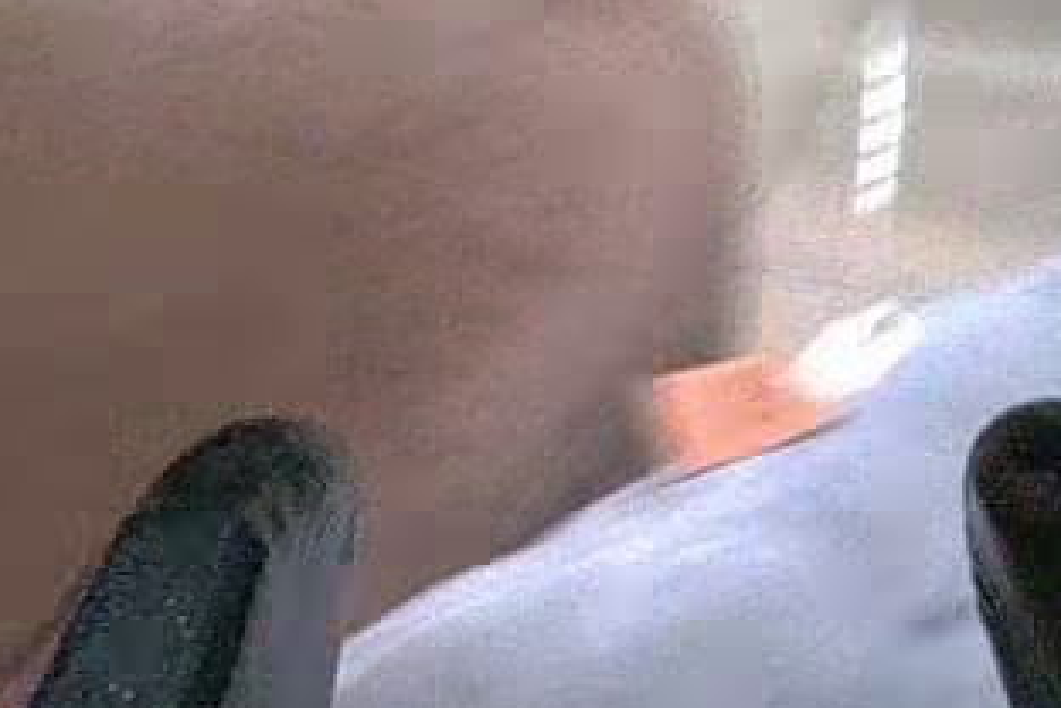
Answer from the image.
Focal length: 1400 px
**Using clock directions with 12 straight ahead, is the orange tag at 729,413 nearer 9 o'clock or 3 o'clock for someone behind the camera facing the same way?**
3 o'clock

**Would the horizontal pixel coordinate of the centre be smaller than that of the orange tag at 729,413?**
yes

